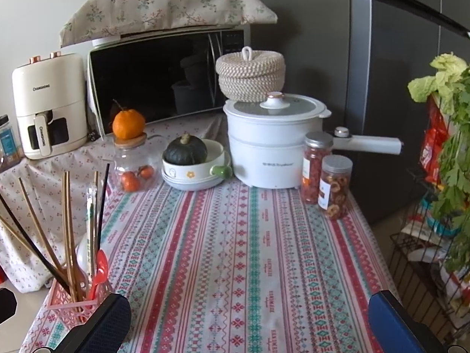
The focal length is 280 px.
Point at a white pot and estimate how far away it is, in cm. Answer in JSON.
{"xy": [272, 143], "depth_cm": 57.0}
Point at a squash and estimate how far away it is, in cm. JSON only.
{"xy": [189, 162], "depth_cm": 62.6}
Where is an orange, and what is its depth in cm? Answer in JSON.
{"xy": [129, 124], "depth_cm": 59.8}
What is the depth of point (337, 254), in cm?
47.5
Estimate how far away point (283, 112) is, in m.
0.586
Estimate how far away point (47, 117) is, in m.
0.607
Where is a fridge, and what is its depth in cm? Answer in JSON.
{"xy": [401, 67], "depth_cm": 66.9}
